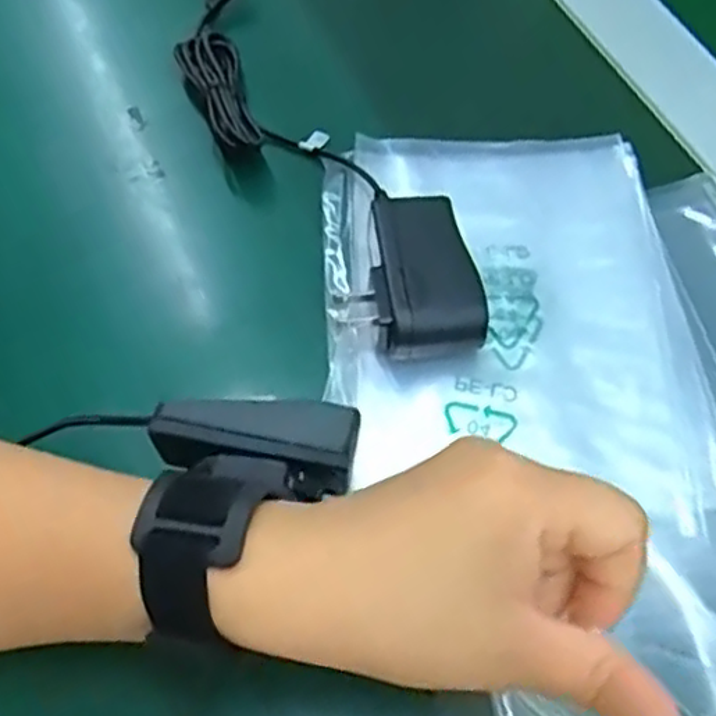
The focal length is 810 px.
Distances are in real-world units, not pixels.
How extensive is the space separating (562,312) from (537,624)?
18.3cm

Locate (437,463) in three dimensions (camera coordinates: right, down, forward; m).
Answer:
(0.023, 0.031, 0.238)

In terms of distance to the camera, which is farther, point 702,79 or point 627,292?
point 702,79

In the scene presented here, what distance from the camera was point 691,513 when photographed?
0.327 meters

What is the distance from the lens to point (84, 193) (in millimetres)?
767

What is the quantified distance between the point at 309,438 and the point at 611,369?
0.151m

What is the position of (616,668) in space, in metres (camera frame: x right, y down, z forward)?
(0.068, 0.082, 0.219)

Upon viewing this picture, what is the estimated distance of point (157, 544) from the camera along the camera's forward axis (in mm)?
231

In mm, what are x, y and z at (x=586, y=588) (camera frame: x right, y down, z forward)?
(64, 65, 235)

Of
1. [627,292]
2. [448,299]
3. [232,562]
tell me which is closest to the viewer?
[232,562]

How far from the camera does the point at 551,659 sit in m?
0.219

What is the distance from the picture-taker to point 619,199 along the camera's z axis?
1.312 feet

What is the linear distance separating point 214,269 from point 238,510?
0.453 m

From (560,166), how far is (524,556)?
24.9 centimetres

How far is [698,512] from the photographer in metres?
0.328

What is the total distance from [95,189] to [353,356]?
0.494m

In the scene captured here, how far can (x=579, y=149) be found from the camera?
0.417m

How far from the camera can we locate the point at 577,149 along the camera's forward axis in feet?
1.366

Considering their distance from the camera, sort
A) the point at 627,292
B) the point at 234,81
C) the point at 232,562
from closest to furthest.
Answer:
the point at 232,562, the point at 627,292, the point at 234,81

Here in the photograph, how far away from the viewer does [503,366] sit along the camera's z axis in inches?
14.08

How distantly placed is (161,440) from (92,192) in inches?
21.84

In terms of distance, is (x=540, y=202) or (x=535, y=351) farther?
(x=540, y=202)

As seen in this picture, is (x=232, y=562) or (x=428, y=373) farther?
(x=428, y=373)
